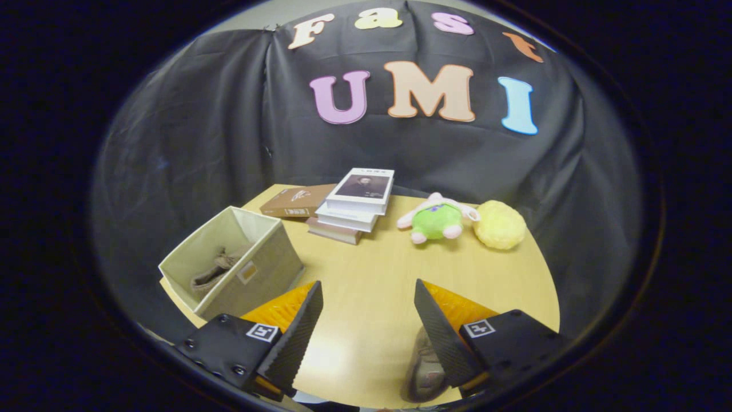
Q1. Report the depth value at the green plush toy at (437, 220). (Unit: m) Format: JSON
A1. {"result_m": 0.450}

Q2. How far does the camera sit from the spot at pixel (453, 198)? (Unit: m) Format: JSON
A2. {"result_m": 0.786}

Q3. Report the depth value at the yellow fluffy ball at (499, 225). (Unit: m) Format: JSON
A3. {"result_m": 0.421}

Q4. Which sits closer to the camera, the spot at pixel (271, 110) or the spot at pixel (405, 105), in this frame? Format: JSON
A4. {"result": "spot at pixel (405, 105)"}

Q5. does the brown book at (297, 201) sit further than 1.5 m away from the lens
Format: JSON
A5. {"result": false}

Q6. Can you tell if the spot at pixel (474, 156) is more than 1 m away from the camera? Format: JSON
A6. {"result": false}

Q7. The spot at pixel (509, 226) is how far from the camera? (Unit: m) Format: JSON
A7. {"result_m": 0.403}

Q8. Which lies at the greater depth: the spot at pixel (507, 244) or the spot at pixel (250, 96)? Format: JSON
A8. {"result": "spot at pixel (250, 96)"}

